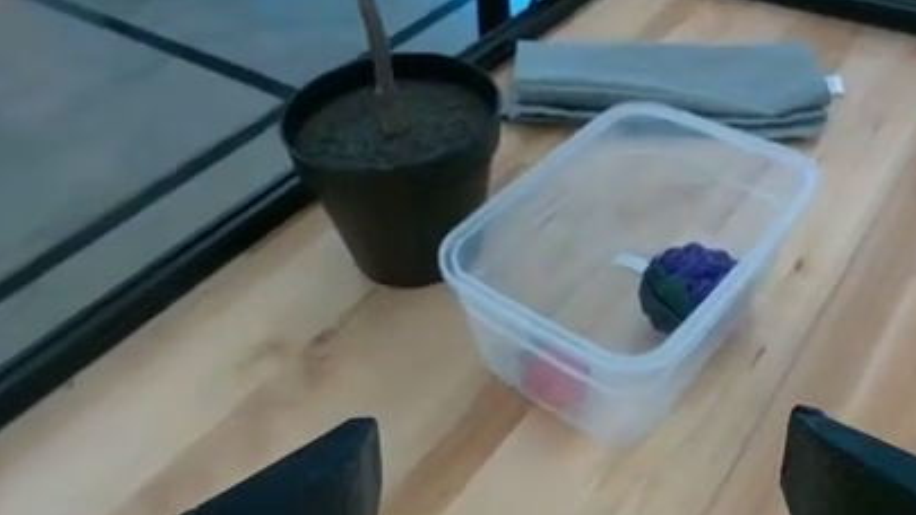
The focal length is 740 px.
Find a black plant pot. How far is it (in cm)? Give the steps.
Pixel: (394, 206)
Endpoints: (297, 170), (489, 170)
Size in pixels = 489 - 297 = 192 px
Real size ≈ 10.1 cm
Distance = focal length × real size / size in pixels = 740 × 10.1 / 192 = 38.9 cm
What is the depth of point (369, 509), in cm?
10.0
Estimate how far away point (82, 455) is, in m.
0.370
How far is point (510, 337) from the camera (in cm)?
32.8
